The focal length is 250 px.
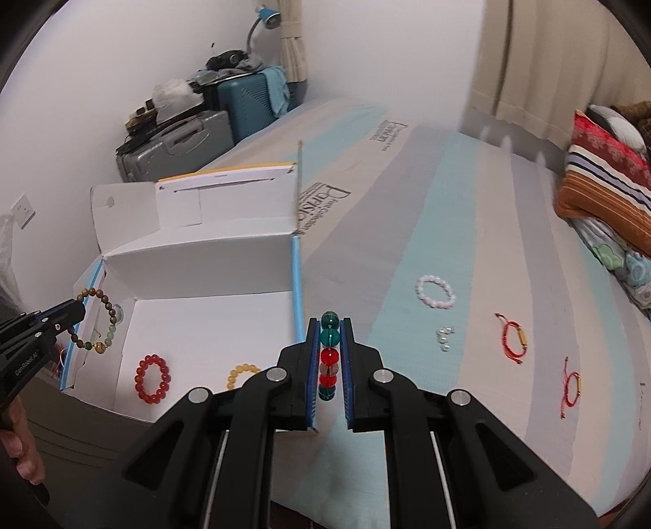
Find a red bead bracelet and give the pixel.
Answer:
(152, 378)

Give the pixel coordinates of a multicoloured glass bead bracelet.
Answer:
(328, 357)

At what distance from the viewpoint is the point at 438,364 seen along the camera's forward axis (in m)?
0.32

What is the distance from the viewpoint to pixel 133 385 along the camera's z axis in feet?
0.88

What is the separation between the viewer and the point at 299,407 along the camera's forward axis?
0.210 ft

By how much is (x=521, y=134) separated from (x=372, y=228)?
1006 millimetres

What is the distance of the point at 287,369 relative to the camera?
0.08 meters

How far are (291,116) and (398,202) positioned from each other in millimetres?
728

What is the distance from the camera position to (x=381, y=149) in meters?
0.81

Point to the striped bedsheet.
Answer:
[467,228]

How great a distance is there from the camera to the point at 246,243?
1.052 ft

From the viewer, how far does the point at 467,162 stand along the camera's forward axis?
0.77 metres

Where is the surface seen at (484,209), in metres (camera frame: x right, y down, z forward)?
(0.429, -0.158, 0.602)

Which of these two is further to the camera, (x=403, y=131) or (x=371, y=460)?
(x=403, y=131)

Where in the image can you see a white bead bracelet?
(434, 290)

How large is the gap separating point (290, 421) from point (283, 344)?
0.29 m

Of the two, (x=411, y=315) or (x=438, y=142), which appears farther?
(x=438, y=142)

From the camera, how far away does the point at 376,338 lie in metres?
0.35

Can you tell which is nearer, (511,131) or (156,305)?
(156,305)

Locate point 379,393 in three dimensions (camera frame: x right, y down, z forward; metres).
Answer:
(0.014, 0.039, 0.069)

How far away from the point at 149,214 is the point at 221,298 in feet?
0.95
